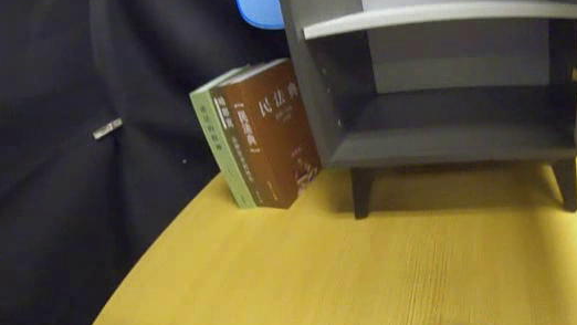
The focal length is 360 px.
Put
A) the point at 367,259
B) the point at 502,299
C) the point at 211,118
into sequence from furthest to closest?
the point at 211,118 → the point at 367,259 → the point at 502,299

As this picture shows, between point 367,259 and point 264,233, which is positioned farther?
point 264,233

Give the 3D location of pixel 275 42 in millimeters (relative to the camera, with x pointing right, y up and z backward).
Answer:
(-54, 326, -847)

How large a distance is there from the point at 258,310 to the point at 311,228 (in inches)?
6.32

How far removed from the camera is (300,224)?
52.7cm

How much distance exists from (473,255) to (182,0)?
0.955m

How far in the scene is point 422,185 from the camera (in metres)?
0.506

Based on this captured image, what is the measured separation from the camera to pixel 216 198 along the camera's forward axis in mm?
729

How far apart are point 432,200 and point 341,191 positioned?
0.514 ft

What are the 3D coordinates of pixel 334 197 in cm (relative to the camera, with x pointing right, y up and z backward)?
(7.2, -6.2, -56.4)

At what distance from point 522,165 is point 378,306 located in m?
0.336

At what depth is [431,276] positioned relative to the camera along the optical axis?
0.340 m

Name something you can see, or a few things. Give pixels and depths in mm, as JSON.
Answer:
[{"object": "cabinet", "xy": [441, 13], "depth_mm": 319}, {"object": "wooden table", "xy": [264, 290], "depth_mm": 425}]

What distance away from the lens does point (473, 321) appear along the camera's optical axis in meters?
0.268

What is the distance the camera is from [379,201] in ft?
1.664

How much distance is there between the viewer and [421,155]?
38.2cm

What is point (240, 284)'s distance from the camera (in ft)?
1.489

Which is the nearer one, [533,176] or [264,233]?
[533,176]
